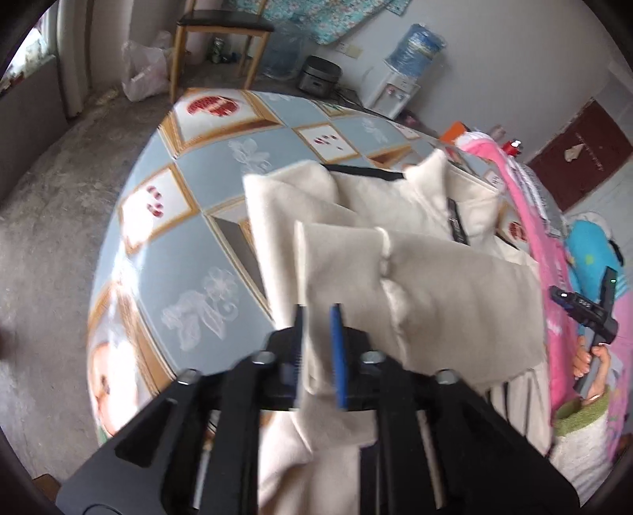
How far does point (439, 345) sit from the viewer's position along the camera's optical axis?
0.613ft

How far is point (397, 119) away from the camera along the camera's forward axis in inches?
61.95

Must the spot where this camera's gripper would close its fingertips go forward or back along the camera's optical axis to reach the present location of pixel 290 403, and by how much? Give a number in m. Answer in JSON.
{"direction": "back", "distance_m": 0.064}

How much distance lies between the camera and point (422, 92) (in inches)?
58.99

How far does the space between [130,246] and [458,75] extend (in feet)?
7.186

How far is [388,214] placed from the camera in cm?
25.1

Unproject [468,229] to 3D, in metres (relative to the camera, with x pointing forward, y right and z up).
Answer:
(0.309, 0.221, 0.033)

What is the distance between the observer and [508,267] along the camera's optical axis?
278mm

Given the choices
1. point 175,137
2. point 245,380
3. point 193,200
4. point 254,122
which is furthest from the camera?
point 254,122

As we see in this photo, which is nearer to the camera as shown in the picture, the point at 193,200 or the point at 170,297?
the point at 170,297

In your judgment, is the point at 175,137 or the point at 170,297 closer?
the point at 170,297

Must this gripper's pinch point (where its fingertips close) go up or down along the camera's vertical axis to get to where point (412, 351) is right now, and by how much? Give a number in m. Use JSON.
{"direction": "down", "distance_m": 0.046}

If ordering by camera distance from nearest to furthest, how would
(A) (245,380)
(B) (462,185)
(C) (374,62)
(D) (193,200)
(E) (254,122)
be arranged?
1. (A) (245,380)
2. (D) (193,200)
3. (E) (254,122)
4. (B) (462,185)
5. (C) (374,62)

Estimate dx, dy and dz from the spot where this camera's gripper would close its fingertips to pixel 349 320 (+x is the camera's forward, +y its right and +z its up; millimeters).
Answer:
(22, 20, -10)

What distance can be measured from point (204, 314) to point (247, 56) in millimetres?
1654

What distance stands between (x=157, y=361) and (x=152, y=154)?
189 mm

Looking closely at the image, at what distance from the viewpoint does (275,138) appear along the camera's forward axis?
0.785ft

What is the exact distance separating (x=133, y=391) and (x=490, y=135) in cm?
137.1

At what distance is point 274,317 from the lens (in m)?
0.144

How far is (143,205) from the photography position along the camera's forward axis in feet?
0.517

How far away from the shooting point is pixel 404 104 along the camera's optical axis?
1426 mm

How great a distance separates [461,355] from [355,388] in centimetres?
18.6

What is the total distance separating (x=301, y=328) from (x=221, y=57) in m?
1.685

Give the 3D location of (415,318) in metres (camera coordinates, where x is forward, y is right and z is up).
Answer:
(0.181, 0.079, -0.054)

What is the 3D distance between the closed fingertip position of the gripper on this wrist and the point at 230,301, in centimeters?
6.1

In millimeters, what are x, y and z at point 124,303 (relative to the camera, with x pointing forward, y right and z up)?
(123, -132, -35)

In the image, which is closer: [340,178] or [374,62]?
[340,178]
